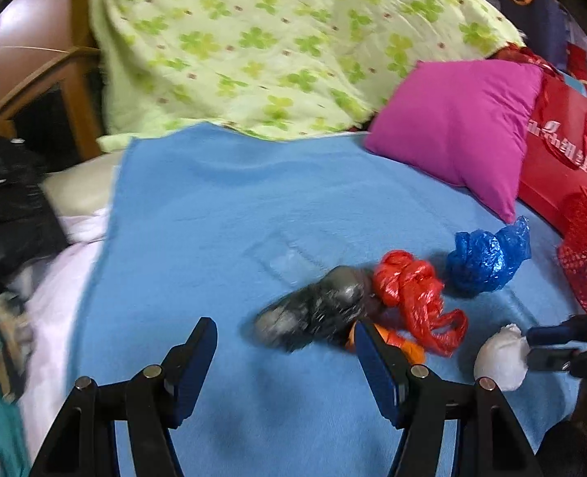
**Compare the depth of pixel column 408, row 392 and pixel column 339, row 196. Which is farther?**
pixel column 339, row 196

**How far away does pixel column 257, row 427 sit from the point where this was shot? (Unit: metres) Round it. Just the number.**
0.15

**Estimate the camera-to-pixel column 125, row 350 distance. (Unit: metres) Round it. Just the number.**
0.19

